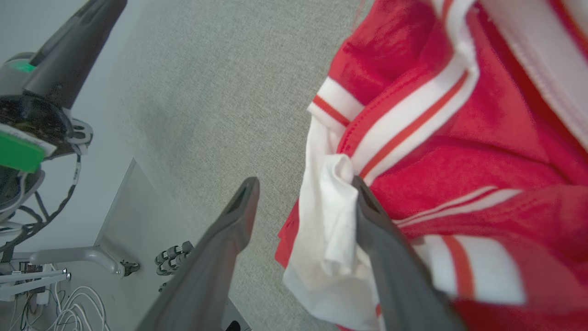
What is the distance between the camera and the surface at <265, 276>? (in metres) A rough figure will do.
0.17 metres.
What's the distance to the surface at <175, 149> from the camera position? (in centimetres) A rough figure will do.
24 centimetres.
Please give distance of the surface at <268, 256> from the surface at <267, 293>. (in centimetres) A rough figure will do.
3 centimetres.
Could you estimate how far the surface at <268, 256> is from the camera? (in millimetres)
170 millimetres.
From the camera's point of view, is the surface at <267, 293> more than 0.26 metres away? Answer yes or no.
No.
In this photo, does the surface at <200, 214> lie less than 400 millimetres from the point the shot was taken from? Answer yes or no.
Yes.
